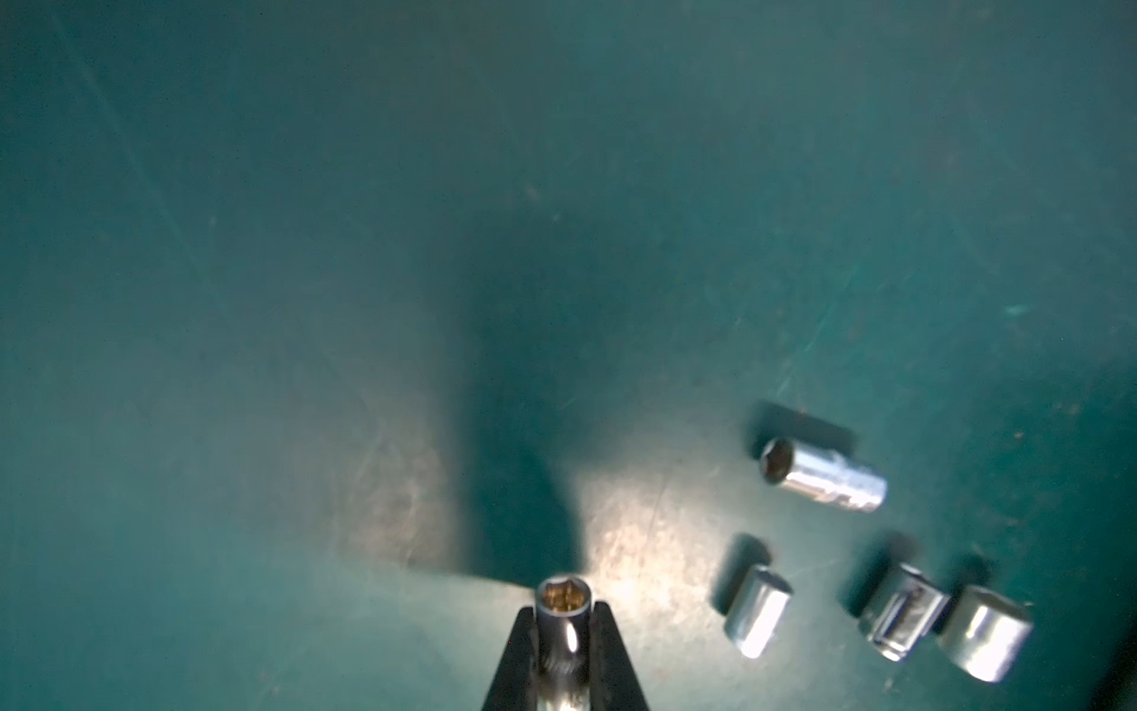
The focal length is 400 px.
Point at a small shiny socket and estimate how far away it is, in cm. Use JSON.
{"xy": [764, 596], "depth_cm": 10.1}
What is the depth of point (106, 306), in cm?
8.1
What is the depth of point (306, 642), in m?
0.105
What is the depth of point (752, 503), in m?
0.102
